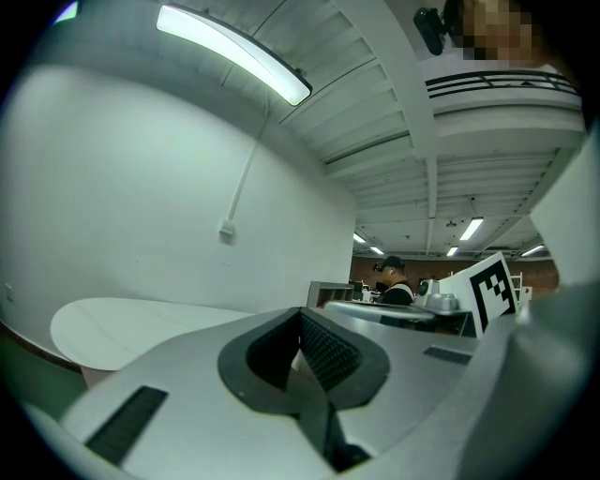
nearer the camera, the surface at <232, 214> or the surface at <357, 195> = The surface at <232, 214>
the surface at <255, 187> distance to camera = 120.8 centimetres
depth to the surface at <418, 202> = 243.1 centimetres
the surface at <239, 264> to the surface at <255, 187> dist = 70.2 centimetres
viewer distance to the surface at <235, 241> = 108.9 centimetres
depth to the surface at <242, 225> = 113.0 centimetres
